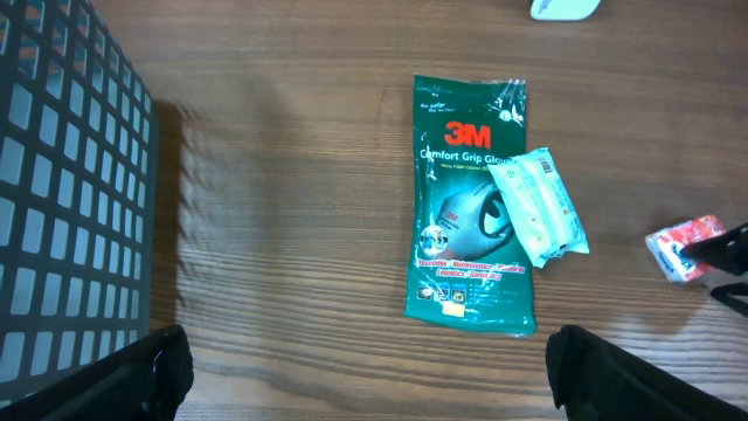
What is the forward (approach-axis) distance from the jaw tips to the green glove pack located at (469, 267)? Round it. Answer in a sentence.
The gripper's remaining advance to be level with the green glove pack located at (469, 267) is 26 cm.
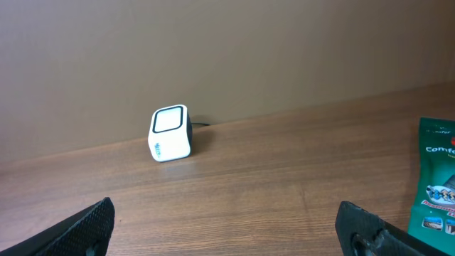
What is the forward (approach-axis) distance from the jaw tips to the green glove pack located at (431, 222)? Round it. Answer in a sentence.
The gripper's remaining advance to be level with the green glove pack located at (431, 222) is 11 cm.
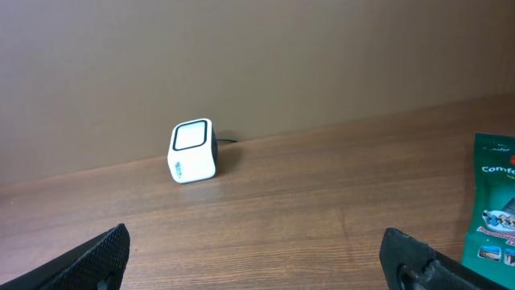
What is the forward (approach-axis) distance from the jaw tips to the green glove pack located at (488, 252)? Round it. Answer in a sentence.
The gripper's remaining advance to be level with the green glove pack located at (488, 252) is 11 cm.
